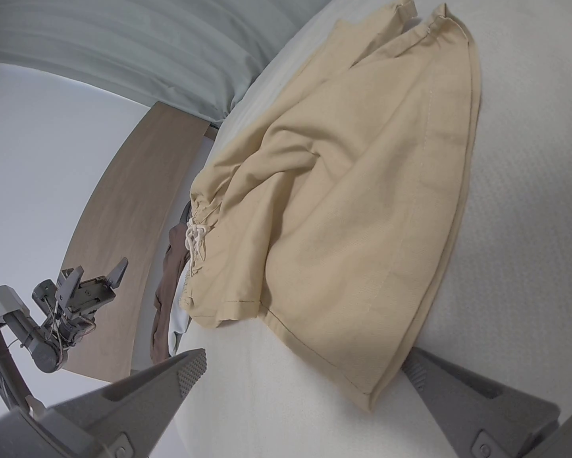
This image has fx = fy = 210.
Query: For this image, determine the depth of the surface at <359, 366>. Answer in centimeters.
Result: About 8.1cm.
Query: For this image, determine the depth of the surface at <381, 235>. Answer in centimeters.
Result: About 9.9cm.
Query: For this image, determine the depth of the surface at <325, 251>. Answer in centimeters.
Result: About 12.2cm.
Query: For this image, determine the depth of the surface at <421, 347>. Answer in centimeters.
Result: About 6.5cm.
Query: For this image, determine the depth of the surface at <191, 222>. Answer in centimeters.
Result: About 38.8cm.
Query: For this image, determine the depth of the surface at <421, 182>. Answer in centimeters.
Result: About 8.9cm.
